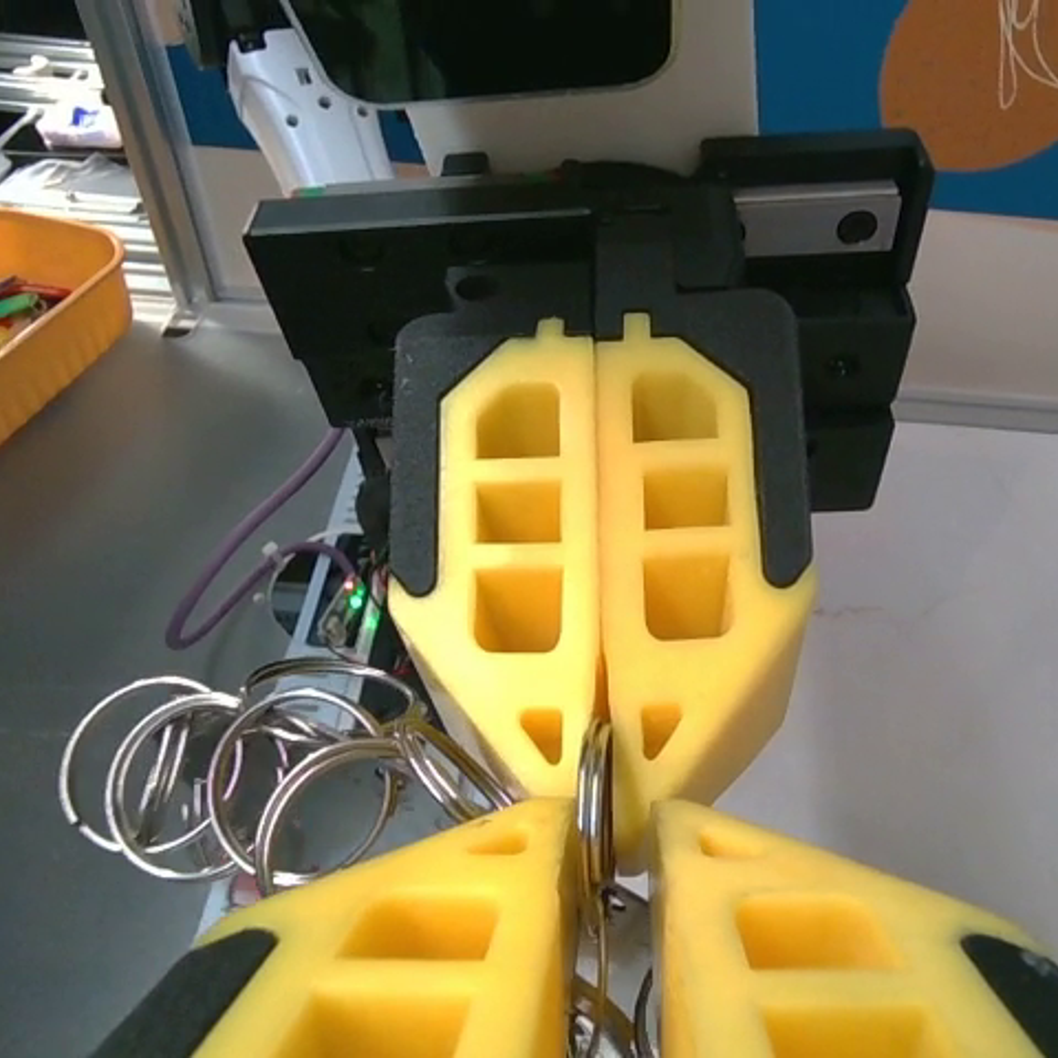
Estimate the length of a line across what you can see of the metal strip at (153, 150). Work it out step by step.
True size ≈ 4.2 cm
Opposite edges: (129, 159), (184, 141)
Size in pixels = √((184 - 129)² + (159 - 141)²) = 58 px
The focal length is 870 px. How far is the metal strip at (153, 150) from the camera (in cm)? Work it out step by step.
Depth = focal length × true size / size in pixels = 870 × 4.2 / 58 = 63.0 cm
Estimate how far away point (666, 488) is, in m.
0.11
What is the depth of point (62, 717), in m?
0.46
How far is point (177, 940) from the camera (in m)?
0.39
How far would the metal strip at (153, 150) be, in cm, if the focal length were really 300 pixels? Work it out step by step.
Depth = focal length × true size / size in pixels = 300 × 4.2 / 58 = 21.7 cm
